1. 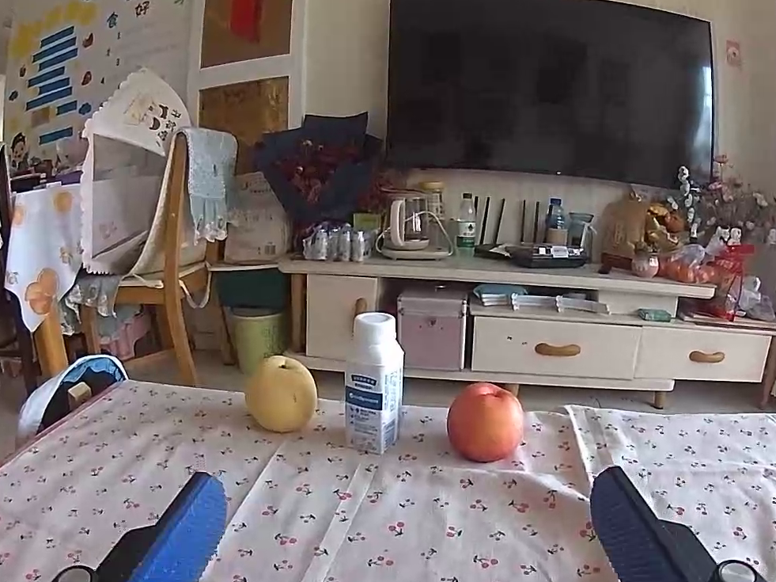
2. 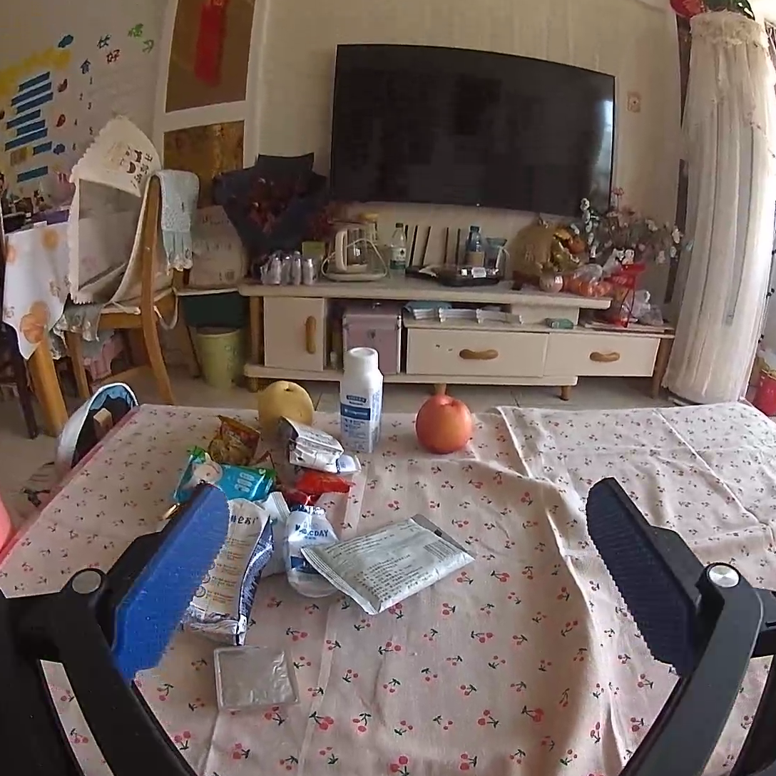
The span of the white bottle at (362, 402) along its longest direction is 144 millimetres.
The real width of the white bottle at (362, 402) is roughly 56 millimetres.
